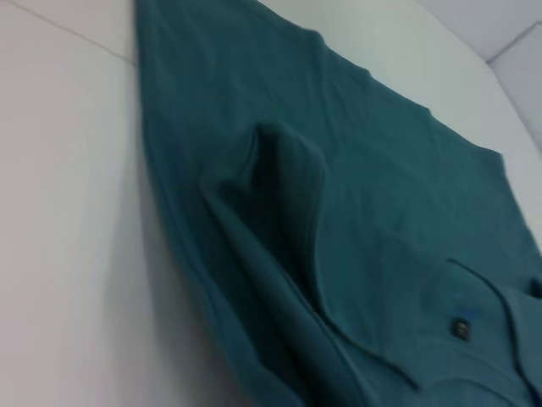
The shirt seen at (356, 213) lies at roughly 37.2 cm from the camera.
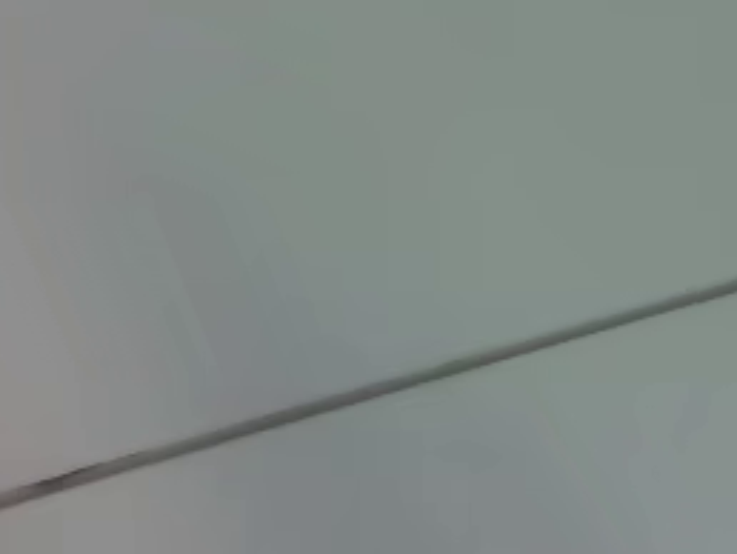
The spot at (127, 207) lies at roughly 46.8 cm from the camera.
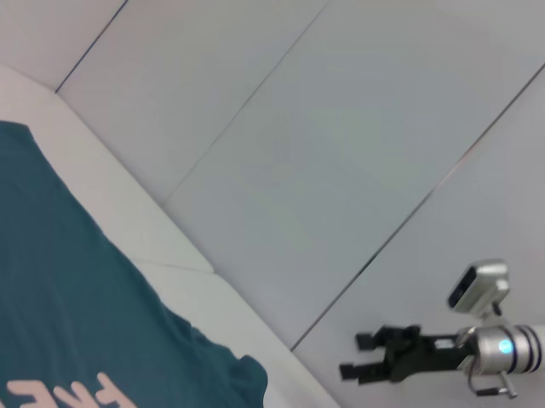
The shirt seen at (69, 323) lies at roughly 46.6 cm from the camera.
